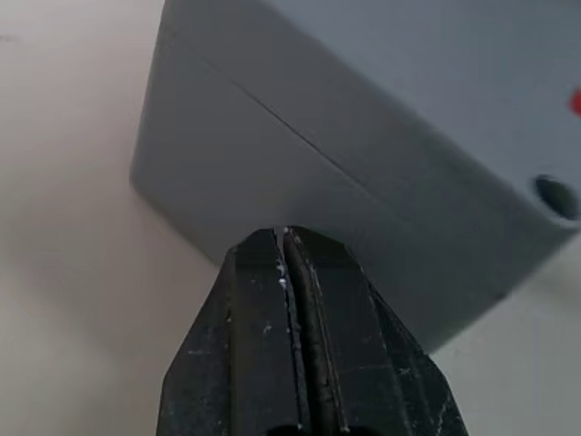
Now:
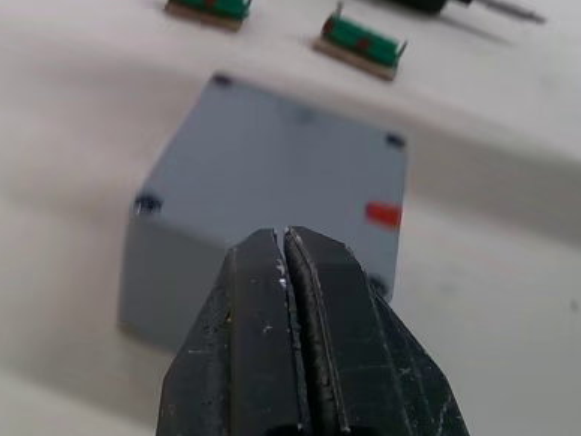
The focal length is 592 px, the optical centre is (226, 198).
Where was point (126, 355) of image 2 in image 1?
[162, 268]
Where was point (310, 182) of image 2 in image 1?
[483, 12]
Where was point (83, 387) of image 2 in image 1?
[95, 310]
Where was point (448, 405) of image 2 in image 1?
on the gripper
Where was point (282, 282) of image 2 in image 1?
on the gripper
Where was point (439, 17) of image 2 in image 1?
out of view
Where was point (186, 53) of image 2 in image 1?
out of view
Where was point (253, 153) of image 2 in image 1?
out of view
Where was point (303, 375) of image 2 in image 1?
on the gripper
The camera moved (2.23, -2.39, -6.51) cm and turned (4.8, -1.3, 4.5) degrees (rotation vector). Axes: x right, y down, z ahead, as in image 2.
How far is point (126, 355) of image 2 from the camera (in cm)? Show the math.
Same point in image 1: (162, 268)
Lens distortion: small
Corrected for the turn = (162, 268) rotated by (-4.8, 1.3, -4.5) degrees = (182, 323)
Parallax in x = 182 − 126 = 56 px
Pixels from centre = 182 − 226 = -44 px
Depth = (focal length × move right − pixels from centre × move ahead) / parallax = (592 × 2.23 − (-44) × (-6.51)) / 56 = (1320.16 − 286.44) / 56 = 1033.72 / 56 = 18.5 cm
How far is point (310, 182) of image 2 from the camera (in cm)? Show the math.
Same point in image 1: (483, 12)
Lens distortion: small
Corrected for the turn = (483, 12) rotated by (-4.8, 1.3, -4.5) degrees = (479, 44)
Parallax in x = 479 − 310 = 169 px
Pixels from centre = 479 − 226 = 253 px
Depth = (focal length × move right − pixels from centre × move ahead) / parallax = (592 × 2.23 − 253 × (-6.51)) / 169 = (1320.16 − (-1647.03)) / 169 = 2967.19 / 169 = 17.6 cm
